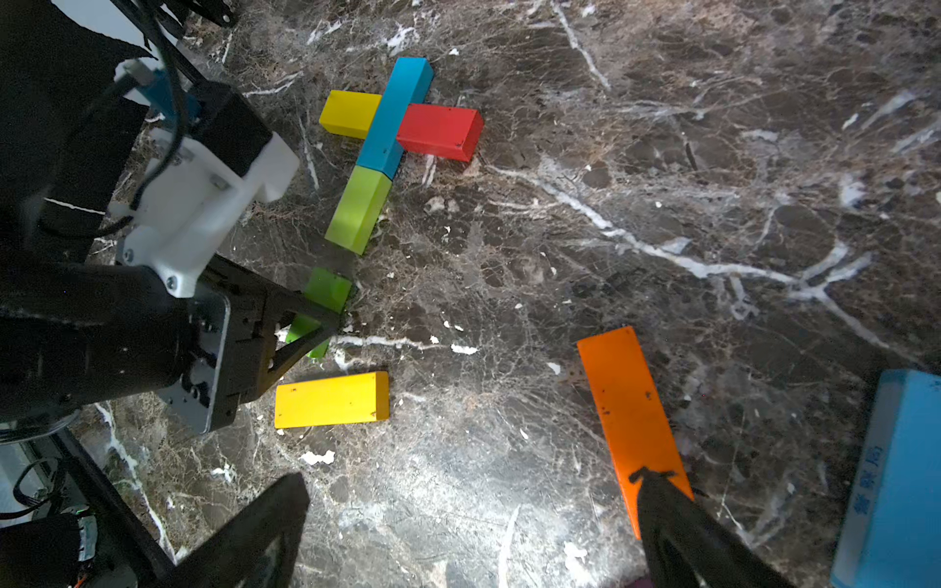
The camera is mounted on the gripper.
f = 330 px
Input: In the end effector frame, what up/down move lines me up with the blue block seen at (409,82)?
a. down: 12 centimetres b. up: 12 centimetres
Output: b
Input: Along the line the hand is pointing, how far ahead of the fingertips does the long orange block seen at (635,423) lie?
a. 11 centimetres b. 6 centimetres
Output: b
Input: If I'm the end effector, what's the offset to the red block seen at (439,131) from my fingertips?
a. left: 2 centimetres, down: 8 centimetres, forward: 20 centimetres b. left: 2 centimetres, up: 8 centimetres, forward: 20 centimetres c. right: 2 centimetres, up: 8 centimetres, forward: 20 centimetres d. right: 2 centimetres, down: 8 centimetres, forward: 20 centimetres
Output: b
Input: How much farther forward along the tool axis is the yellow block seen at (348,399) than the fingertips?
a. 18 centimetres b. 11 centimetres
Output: b
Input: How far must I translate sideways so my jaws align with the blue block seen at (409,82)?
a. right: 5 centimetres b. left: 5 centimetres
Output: b
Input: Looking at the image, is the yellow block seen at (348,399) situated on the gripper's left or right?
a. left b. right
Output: a
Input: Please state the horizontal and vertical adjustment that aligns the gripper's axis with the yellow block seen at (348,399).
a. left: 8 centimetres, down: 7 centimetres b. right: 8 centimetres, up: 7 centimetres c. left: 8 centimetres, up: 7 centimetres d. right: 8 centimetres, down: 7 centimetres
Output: a
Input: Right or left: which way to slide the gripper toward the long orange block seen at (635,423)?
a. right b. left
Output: a
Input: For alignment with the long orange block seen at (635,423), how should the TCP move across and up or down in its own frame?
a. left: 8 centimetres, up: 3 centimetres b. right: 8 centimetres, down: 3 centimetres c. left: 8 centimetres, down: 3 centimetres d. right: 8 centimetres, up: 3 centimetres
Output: b
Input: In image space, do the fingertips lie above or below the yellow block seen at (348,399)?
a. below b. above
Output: a
